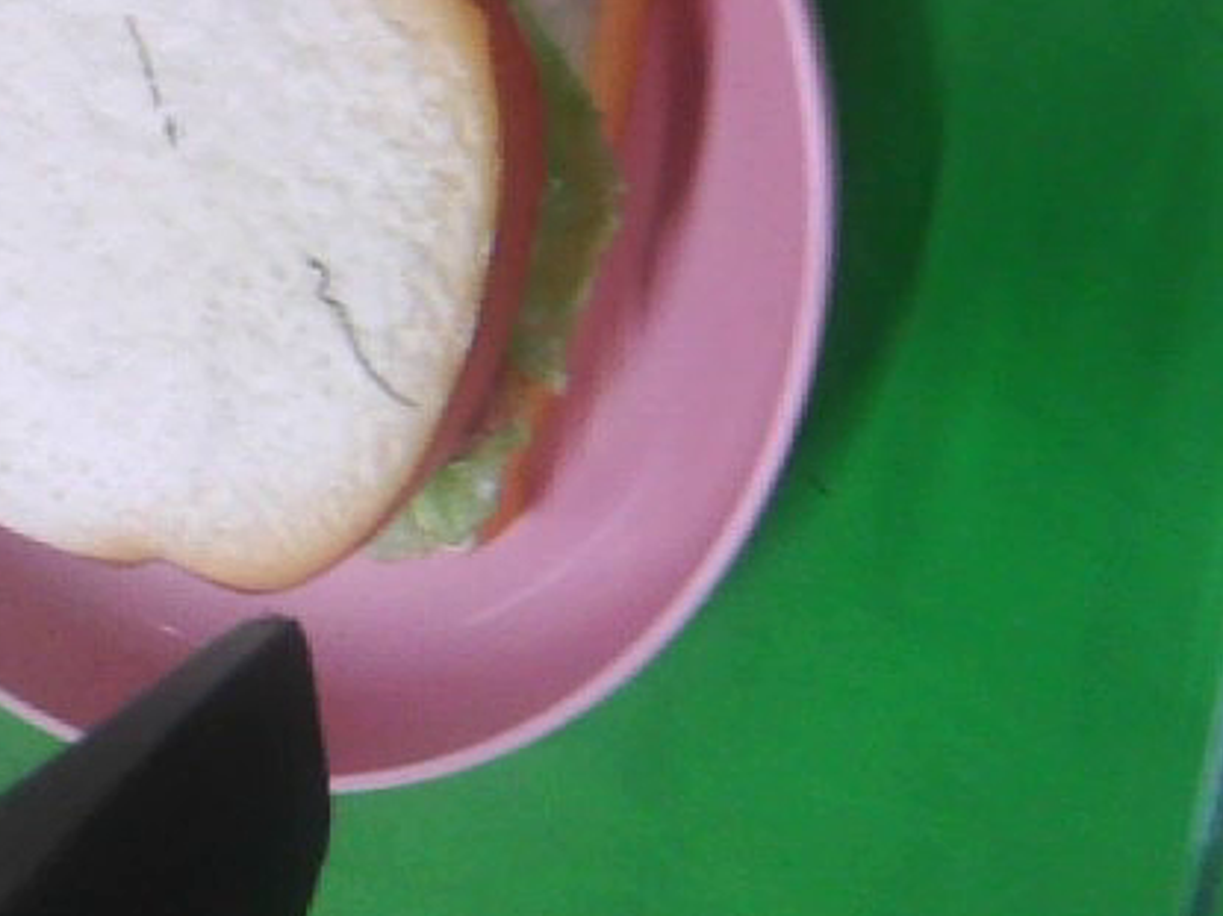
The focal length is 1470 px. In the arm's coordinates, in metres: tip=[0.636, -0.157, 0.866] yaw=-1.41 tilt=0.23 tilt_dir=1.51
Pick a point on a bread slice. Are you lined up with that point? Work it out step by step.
Bread slice: at (184, 128)
Going straight down, the gripper lands at: (953, 287)
Gap right in the image ≈ -0.099 m
Gap up in the image ≈ 0.028 m
Image right, in the arm's axes = (cos(yaw), sin(yaw)) = (cos(-1.41), sin(-1.41)) = (0.160, -0.987)
Image up, in the arm's axes = (-sin(yaw), cos(yaw)) = (0.987, 0.160)
Move = gap right × image right + gap up × image up = -0.099 × (0.160, -0.987) + 0.028 × (0.987, 0.160) = (0.012, 0.102) m
Goal = tip + move = (0.636, -0.157) + (0.012, 0.102) = (0.648, -0.055) m
Distance to move = √(0.012² + 0.102²) = 0.103 m
Lined up (within 0.02 m)? 0.103 ≥ 0.02, so no
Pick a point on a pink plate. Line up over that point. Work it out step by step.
Pink plate: at (452, 658)
Going straight down, the gripper lands at: (953, 287)
Gap right in the image ≈ -0.082 m
Gap up in the image ≈ -0.069 m
Image right, in the arm's axes = (cos(yaw), sin(yaw)) = (cos(-1.41), sin(-1.41)) = (0.160, -0.987)
Image up, in the arm's axes = (-sin(yaw), cos(yaw)) = (0.987, 0.160)
Move = gap right × image right + gap up × image up = -0.082 × (0.160, -0.987) + (-0.069) × (0.987, 0.160) = (-0.081, 0.070) m
Goal = tip + move = (0.636, -0.157) + (-0.081, 0.070) = (0.555, -0.087) m
Distance to move = √((-0.081)² + 0.070²) = 0.107 m
Lined up already (within 0.02 m)? 0.107 ≥ 0.02, so no
